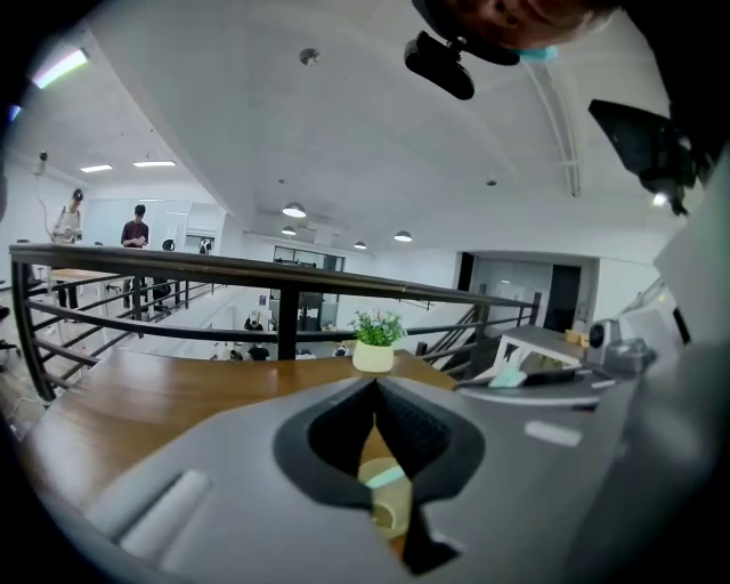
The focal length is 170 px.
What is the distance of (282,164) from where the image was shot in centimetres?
306.1

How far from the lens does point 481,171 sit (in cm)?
260.7

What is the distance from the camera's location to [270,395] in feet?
1.100

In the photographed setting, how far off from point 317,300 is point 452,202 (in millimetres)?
6405

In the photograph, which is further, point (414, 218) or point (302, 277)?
point (414, 218)

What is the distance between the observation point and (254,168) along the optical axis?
304.5cm

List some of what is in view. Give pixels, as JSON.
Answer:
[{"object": "black railing", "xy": [171, 261]}]

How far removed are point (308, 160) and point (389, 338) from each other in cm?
405.7

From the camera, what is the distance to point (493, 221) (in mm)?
3522

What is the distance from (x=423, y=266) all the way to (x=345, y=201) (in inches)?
126.18

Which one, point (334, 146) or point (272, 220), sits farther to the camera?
point (272, 220)

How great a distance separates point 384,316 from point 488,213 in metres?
4.697

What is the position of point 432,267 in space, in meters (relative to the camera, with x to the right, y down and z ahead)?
(2.013, -0.779, 5.180)

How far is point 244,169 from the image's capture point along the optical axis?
9.375 ft

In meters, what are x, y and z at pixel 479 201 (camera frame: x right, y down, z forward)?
(2.837, -2.333, 3.656)

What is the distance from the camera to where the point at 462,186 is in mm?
3273

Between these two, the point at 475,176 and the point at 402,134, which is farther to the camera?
the point at 475,176

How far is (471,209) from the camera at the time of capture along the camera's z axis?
3917 mm
